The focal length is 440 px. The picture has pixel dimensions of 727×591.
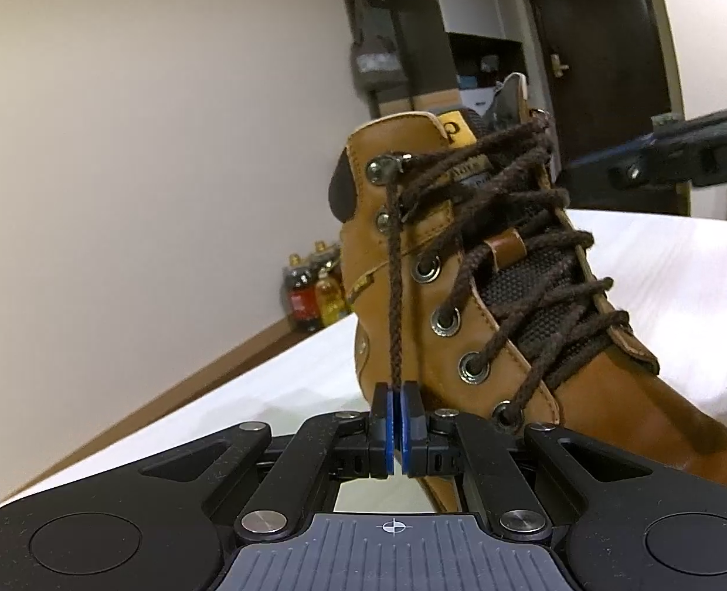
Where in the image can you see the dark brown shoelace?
[395,312]

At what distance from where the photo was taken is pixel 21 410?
1246 mm

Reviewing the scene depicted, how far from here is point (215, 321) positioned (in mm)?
1847

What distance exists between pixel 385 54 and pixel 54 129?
1.688 metres

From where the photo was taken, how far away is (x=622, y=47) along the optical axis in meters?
2.409

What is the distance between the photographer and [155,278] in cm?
163.1

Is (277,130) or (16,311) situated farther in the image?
(277,130)

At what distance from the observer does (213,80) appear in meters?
1.662

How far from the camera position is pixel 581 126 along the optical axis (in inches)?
114.53

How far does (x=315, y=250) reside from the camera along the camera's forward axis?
2172mm

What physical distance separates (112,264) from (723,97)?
2.498 meters

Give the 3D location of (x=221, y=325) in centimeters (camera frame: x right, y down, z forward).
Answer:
(-62.0, 13.0, 186.5)

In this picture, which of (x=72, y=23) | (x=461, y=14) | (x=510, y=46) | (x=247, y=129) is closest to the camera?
(x=72, y=23)

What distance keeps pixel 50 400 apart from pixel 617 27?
392.1 cm

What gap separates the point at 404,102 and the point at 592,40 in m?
1.615

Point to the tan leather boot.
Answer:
(615, 418)

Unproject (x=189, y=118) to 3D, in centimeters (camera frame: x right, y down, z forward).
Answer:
(-72.5, -71.9, 162.5)

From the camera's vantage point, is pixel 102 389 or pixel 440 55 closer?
pixel 102 389

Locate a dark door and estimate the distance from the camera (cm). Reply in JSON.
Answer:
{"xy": [597, 72], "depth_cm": 262.1}

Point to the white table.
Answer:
(685, 277)

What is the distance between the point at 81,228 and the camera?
4.539 ft
